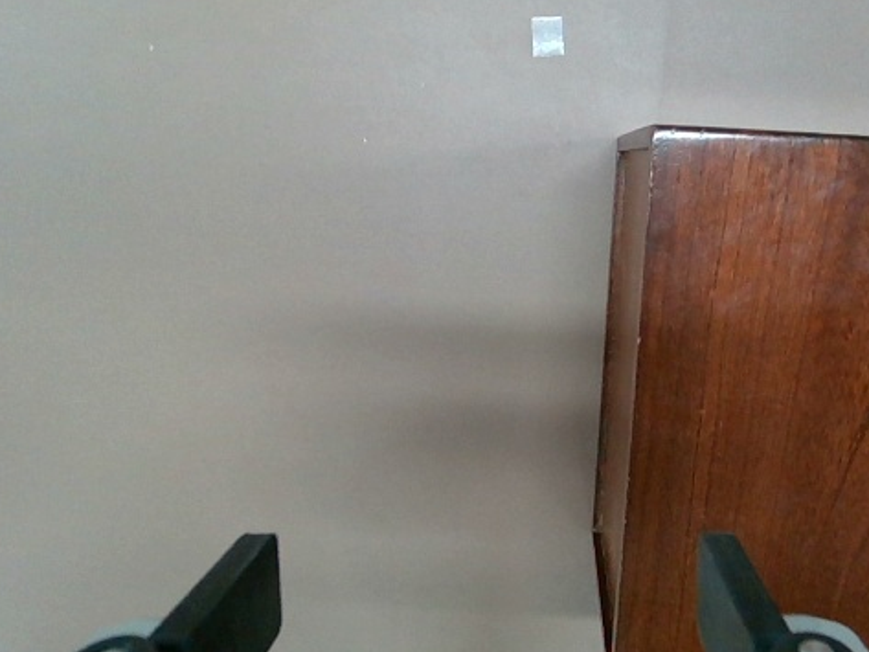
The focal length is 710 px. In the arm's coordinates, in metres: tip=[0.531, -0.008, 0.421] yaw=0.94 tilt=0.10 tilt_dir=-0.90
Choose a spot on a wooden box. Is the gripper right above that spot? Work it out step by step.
Wooden box: pixel (862, 329)
Spot straight below the gripper: (536, 260)
Gap right in the image ~ 0.179 m
Gap up in the image ~ -0.008 m
Image right, in the arm's axes = (cos(yaw), sin(yaw)) = (cos(0.94), sin(0.94)) = (0.590, 0.808)
Image up, in the arm's axes = (-sin(yaw), cos(yaw)) = (-0.808, 0.590)
Move = gap right * image right + gap up * image up = 0.179 * (0.590, 0.808) + (-0.008) * (-0.808, 0.590) = (0.112, 0.140) m
Goal = tip + move = (0.531, -0.008) + (0.112, 0.140) = (0.643, 0.132) m
Distance to move = sqrt(0.112**2 + 0.140**2) = 0.179 m
Lined up (within 0.02 m)? 0.179 >= 0.02, so no
